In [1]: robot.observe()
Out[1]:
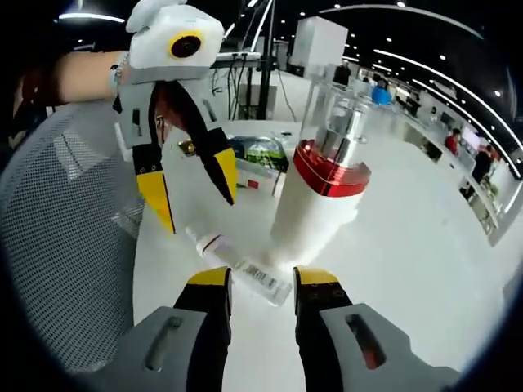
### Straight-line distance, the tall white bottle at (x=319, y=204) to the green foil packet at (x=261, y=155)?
24.1 cm

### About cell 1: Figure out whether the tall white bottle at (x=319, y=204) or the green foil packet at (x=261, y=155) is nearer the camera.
The tall white bottle

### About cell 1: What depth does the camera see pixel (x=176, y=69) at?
10.0 cm

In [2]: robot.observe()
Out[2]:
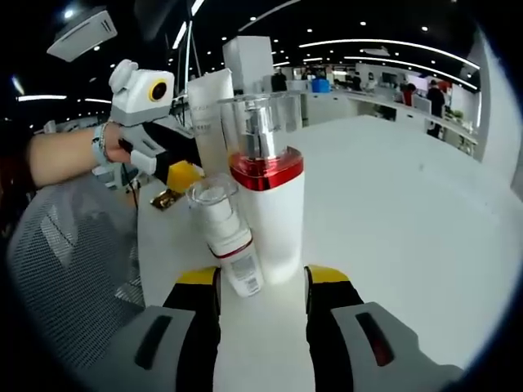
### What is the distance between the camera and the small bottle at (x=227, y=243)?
9.6 cm

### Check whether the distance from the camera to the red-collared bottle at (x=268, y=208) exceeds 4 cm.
Yes

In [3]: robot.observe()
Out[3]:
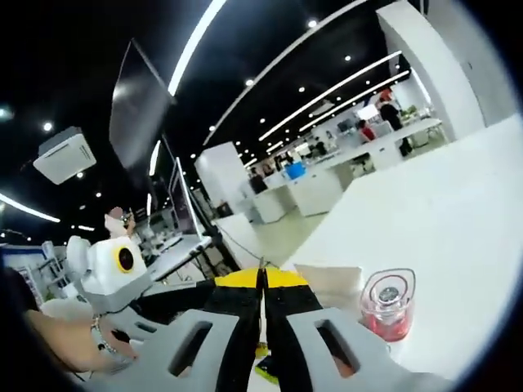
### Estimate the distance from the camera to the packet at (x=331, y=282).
10.8 cm

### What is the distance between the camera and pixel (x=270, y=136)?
493.0 cm

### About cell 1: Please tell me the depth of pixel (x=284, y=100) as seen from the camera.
176.3 cm

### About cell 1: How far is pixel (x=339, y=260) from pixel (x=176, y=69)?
25.2 cm

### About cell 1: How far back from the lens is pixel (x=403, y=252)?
18.5 cm

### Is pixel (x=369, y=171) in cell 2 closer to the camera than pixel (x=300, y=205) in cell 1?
No

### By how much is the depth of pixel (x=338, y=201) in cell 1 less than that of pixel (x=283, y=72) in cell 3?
272.9 cm

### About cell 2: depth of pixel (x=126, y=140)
14.0 cm

